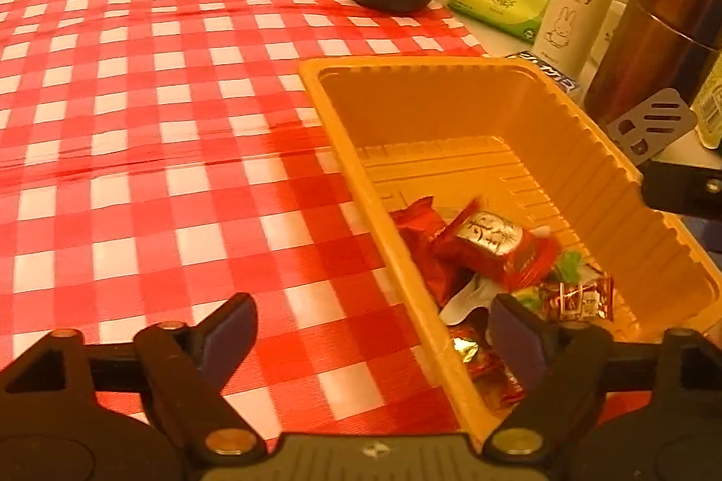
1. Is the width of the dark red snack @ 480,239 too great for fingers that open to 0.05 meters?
nope
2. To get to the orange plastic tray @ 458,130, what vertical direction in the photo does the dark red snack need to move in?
up
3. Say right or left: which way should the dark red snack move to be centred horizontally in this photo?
left
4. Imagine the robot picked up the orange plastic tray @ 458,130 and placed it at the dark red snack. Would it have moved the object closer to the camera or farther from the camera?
closer
